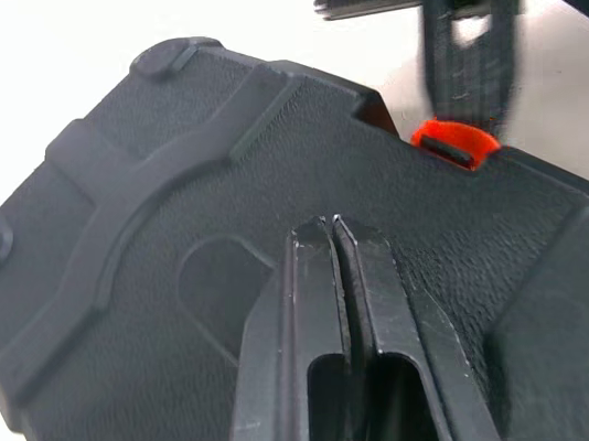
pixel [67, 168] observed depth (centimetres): 16.3
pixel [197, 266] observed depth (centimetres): 12.8
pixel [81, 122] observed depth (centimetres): 17.2
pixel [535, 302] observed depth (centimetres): 9.6
